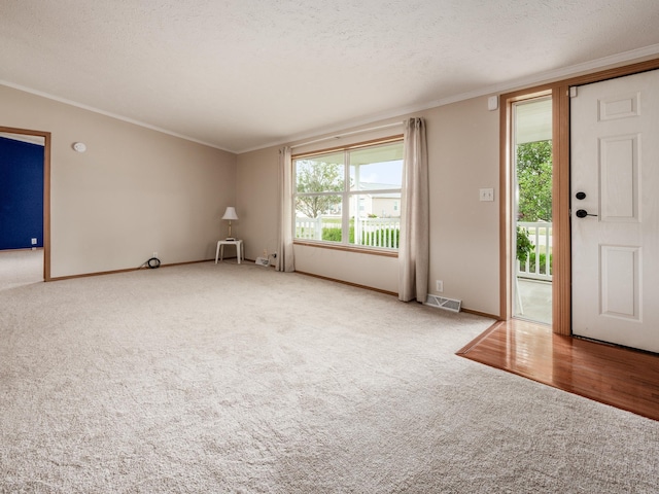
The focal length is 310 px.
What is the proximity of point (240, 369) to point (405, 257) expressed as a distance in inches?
87.8

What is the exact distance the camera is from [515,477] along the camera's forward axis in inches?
46.3

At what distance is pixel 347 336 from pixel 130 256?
4.44 meters

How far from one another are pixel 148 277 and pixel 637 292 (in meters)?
5.61

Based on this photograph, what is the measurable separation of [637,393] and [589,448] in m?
0.76

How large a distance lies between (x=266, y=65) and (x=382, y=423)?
309 centimetres

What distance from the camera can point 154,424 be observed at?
1.46m

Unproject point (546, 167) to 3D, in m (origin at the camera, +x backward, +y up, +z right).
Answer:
(-5.82, 1.48, 4.02)

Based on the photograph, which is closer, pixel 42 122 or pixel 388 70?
pixel 388 70

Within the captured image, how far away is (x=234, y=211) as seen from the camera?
20.5ft

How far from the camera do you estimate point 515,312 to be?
3268 mm

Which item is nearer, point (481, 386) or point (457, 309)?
point (481, 386)

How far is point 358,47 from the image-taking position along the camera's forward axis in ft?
8.44

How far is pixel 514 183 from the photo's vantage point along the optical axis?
9.92ft

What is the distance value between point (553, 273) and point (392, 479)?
239 cm

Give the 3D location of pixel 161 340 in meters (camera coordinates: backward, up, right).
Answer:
(-2.45, -0.73, -1.32)

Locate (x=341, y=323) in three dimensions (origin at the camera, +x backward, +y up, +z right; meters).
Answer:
(-2.87, -0.70, 0.11)

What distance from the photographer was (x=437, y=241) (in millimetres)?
3475

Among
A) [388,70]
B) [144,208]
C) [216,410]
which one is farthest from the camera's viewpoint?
[144,208]

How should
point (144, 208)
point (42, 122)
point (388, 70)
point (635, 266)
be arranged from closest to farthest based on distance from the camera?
point (635, 266)
point (388, 70)
point (42, 122)
point (144, 208)

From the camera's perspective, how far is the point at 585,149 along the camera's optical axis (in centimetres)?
252

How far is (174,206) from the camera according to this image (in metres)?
5.77
